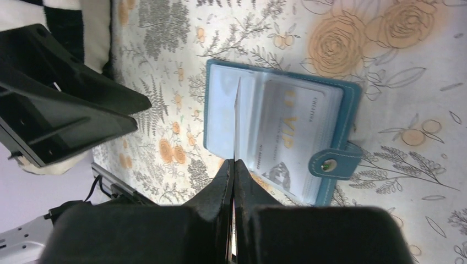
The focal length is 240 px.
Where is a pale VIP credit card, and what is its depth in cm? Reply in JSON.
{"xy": [291, 124], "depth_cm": 18.8}
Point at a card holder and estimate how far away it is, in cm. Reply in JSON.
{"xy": [331, 163], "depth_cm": 14.4}
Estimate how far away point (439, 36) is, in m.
0.127
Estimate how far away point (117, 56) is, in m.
0.438
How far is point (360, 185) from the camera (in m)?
0.172
